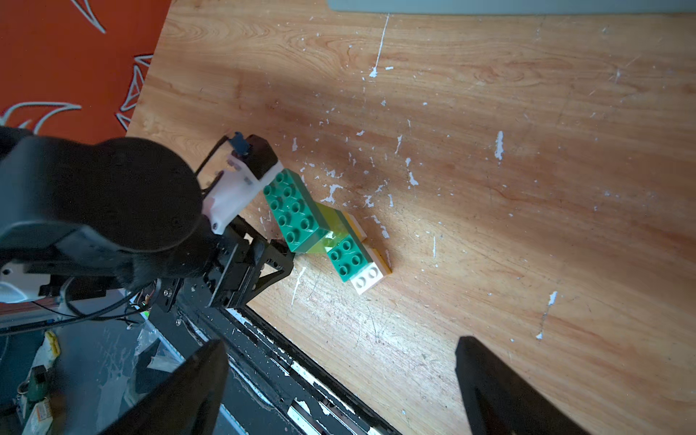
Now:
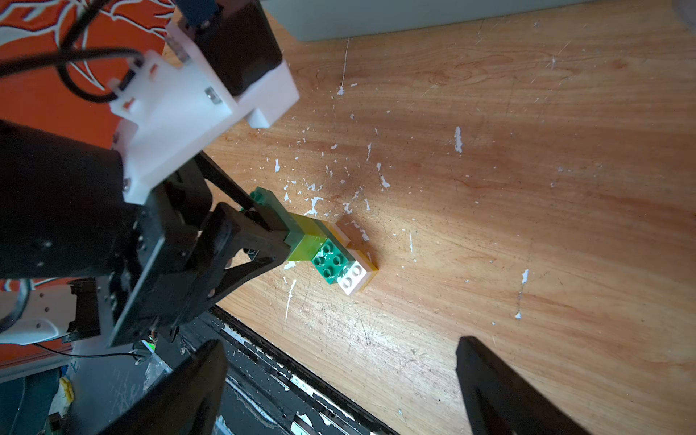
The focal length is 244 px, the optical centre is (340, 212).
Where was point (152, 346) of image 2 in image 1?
[146, 313]
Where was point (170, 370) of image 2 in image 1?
[163, 339]
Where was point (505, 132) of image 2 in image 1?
[553, 145]
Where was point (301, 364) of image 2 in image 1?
[303, 351]
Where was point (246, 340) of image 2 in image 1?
[247, 321]
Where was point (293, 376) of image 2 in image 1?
[294, 363]
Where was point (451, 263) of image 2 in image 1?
[475, 273]
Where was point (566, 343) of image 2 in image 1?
[586, 370]
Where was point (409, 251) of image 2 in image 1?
[431, 255]
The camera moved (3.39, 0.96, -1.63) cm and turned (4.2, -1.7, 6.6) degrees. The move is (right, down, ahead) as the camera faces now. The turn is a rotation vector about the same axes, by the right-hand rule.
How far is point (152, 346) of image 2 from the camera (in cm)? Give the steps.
In image 1: (146, 313)
Lens distortion: small, but non-square pixels can throw off triangulation
Estimated depth ≈ 45.8 cm
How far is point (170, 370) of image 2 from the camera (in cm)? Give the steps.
In image 1: (163, 339)
Lens distortion: small, but non-square pixels can throw off triangulation
Estimated depth ≈ 42.5 cm
